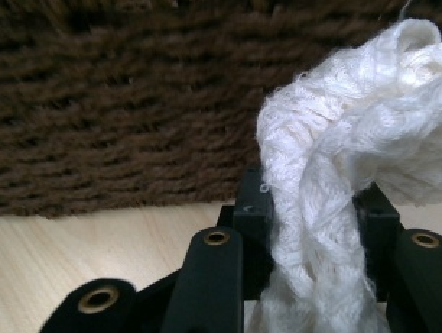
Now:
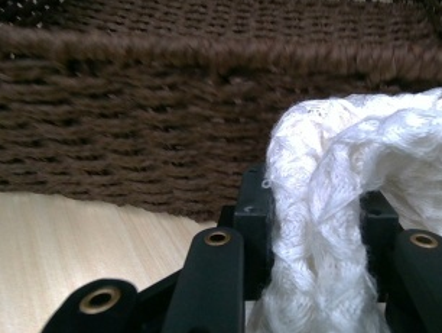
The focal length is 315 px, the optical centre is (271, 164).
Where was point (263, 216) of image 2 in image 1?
on the gripper
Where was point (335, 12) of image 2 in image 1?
out of view
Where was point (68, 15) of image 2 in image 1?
out of view
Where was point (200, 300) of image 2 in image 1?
on the gripper
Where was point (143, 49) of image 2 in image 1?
out of view
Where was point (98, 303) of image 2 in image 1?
on the gripper
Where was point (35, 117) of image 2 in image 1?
out of view
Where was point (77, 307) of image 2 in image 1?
on the gripper
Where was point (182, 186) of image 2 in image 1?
out of view
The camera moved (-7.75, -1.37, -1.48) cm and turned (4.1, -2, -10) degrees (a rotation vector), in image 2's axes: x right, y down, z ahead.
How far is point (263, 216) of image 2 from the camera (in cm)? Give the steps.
In image 1: it moves with the camera, so can't triangulate
Depth by eye ≈ 7.4 cm
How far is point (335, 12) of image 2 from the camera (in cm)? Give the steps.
In image 1: out of view, so can't triangulate
Depth by eye ≈ 31.6 cm
